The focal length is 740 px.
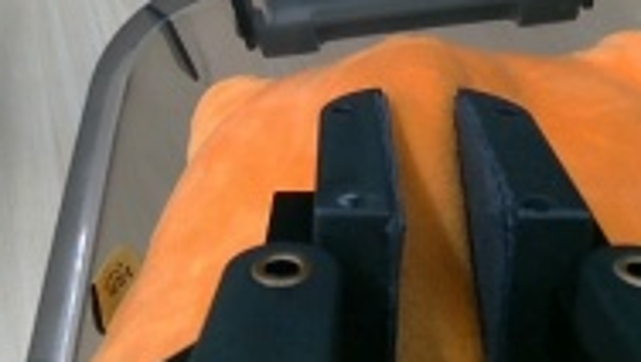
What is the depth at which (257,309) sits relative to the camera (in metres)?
0.066

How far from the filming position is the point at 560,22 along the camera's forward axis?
0.203 metres

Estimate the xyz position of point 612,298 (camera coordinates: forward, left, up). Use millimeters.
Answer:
(66, -26, -10)

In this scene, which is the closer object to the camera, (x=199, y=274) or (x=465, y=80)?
(x=199, y=274)

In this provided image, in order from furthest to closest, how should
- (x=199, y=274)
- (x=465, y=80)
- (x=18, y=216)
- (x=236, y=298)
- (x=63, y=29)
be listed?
1. (x=63, y=29)
2. (x=18, y=216)
3. (x=465, y=80)
4. (x=199, y=274)
5. (x=236, y=298)

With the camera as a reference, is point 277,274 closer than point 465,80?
Yes

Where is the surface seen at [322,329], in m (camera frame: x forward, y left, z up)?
(0.063, 0.000, -0.012)

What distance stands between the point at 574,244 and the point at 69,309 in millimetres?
109

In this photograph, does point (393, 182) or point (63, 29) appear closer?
point (393, 182)

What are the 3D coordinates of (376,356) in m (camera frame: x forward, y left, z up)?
(0.076, -0.006, -0.017)

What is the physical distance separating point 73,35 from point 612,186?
0.330 meters

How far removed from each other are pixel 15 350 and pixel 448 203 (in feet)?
0.803

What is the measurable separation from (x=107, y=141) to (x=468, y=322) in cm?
11.1

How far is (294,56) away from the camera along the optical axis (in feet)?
0.688

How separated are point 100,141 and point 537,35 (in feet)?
0.404

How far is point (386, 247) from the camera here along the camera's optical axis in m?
0.075

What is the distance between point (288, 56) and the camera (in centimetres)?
21.0

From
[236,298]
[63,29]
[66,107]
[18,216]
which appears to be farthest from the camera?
[63,29]

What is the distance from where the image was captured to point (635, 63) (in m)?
0.131

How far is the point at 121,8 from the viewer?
0.381m

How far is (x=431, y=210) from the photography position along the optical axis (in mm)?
94

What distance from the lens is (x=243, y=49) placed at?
0.677ft

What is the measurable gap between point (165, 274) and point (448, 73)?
0.188 feet
